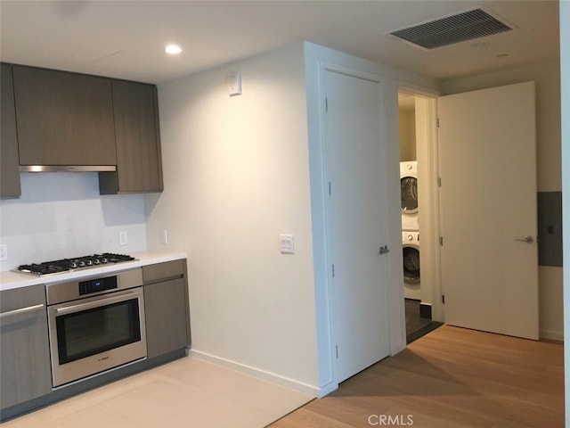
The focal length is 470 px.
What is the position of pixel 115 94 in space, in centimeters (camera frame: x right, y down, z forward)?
(-138, -96, 380)

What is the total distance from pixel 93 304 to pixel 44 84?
1.64m

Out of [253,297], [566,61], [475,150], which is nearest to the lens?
[566,61]

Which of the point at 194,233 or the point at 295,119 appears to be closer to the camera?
the point at 295,119

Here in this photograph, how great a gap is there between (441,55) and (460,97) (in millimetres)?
898

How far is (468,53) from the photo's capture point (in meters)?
3.61

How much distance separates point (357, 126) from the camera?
3.49 meters

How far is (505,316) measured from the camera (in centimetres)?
425

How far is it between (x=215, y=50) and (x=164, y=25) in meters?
0.56

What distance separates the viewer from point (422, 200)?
15.6ft

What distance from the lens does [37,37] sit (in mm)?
2699

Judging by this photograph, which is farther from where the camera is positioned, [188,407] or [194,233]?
[194,233]

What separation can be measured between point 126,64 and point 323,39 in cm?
144

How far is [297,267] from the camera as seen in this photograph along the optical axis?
126 inches

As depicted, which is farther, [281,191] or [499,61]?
[499,61]

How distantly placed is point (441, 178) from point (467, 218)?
1.51ft

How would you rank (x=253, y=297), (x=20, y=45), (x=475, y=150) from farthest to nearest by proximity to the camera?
(x=475, y=150), (x=253, y=297), (x=20, y=45)

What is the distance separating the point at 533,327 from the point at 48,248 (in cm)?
413

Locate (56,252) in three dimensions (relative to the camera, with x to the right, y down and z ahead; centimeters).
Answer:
(-184, 31, 377)

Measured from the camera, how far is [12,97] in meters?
3.24

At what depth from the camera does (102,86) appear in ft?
12.2

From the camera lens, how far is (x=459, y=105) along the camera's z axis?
4.39 m

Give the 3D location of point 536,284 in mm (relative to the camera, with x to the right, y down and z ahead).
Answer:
(2187, 615, 4074)
